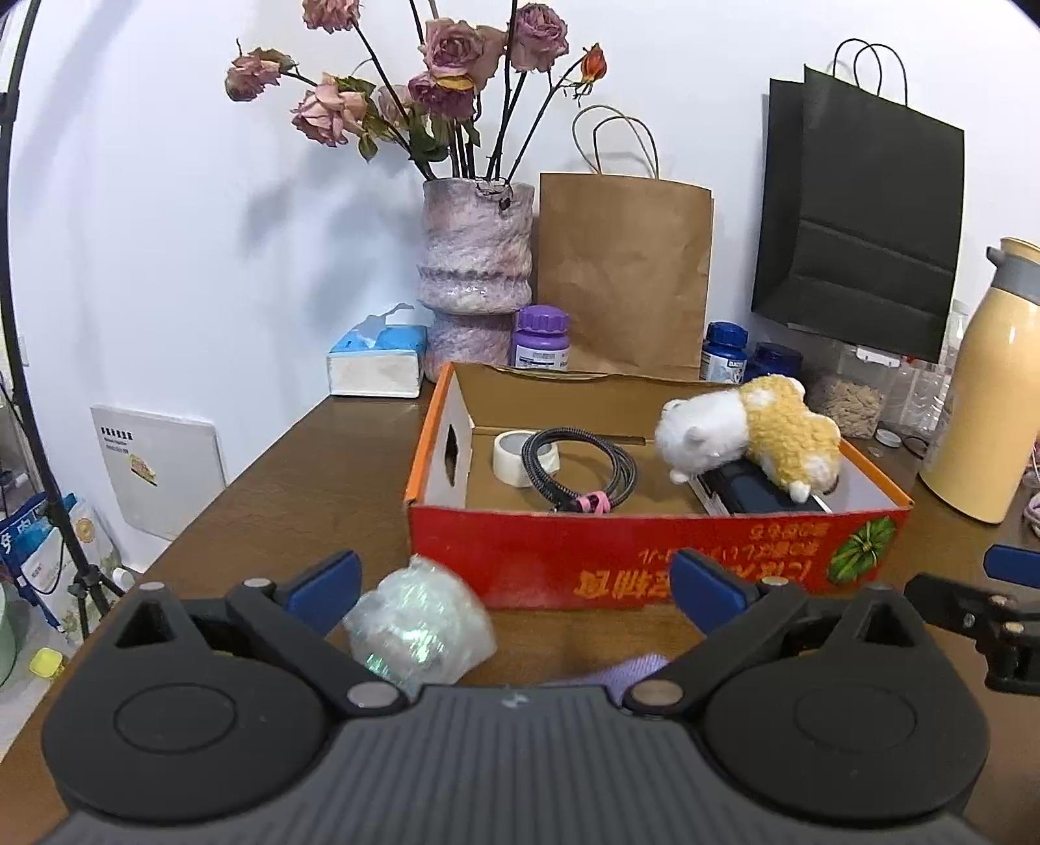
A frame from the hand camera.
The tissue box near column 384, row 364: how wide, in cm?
6.5

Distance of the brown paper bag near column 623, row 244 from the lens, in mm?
513

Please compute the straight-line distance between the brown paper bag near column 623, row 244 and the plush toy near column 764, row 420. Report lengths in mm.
300

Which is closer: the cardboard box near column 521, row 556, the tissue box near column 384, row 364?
cardboard box

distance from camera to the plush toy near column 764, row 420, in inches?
11.8

